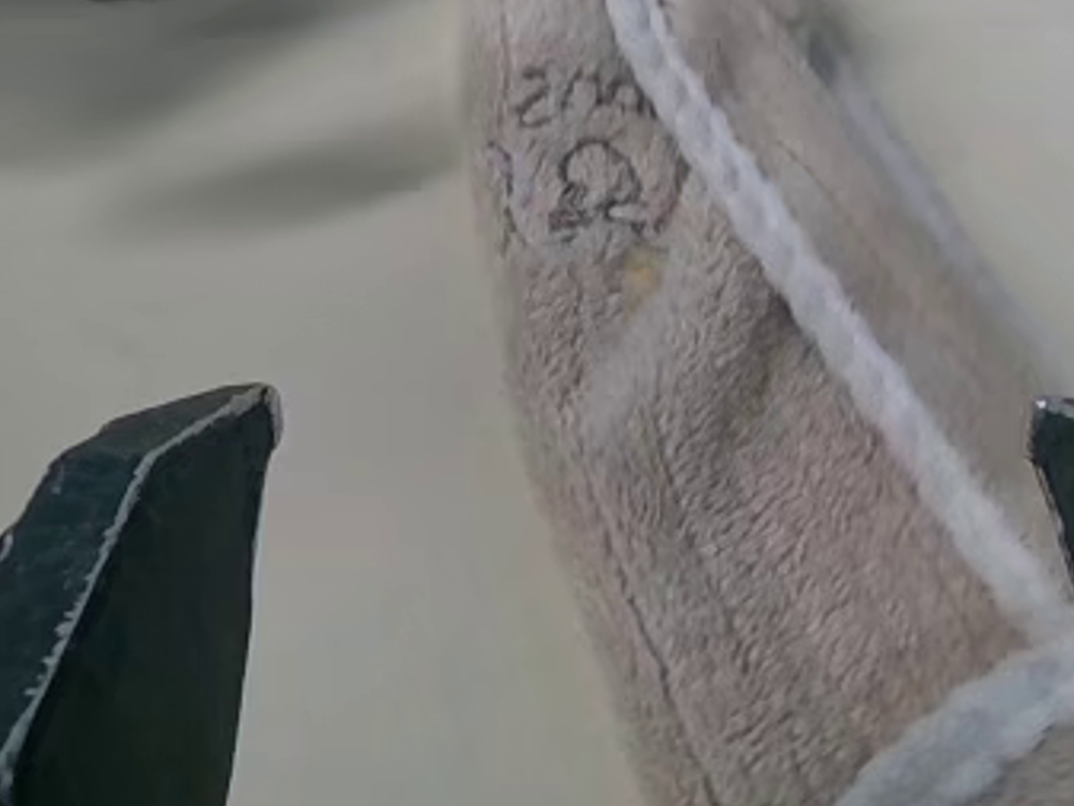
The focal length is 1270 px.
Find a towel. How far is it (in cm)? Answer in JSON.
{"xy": [782, 453], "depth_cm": 20.9}
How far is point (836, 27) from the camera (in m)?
0.280
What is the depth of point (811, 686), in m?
0.185
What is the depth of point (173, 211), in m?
0.254
